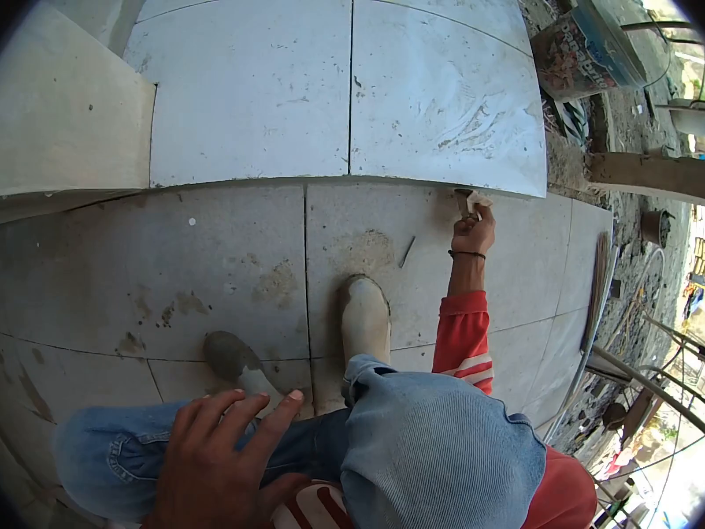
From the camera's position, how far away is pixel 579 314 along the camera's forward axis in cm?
78.8

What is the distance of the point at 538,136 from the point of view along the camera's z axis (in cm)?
50.2

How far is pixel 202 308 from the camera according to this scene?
1.586 ft

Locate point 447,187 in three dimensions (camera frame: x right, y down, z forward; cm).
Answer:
(20.2, -16.5, 53.9)

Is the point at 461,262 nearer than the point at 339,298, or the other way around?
the point at 461,262

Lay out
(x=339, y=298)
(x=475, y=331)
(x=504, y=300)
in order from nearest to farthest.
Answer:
1. (x=475, y=331)
2. (x=339, y=298)
3. (x=504, y=300)

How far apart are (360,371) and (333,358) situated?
0.234m

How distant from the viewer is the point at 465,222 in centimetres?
49.8

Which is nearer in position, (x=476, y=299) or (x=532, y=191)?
(x=476, y=299)

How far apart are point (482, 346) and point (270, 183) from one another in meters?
0.462

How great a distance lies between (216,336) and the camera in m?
0.477

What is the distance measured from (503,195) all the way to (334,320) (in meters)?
0.494

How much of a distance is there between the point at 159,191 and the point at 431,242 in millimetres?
575

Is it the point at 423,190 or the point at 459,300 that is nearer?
the point at 459,300

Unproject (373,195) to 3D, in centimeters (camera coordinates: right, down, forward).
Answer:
(4.0, -13.2, 51.1)

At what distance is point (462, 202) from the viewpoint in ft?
1.638

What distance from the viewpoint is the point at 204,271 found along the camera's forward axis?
47.4cm

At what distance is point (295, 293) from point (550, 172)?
2.352 ft

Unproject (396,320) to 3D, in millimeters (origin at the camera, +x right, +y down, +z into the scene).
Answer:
(95, 122, 577)

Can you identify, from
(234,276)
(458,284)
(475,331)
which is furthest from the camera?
(234,276)

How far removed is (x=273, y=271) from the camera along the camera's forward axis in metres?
0.502

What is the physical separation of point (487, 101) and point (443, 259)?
37.8cm

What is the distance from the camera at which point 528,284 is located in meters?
0.659
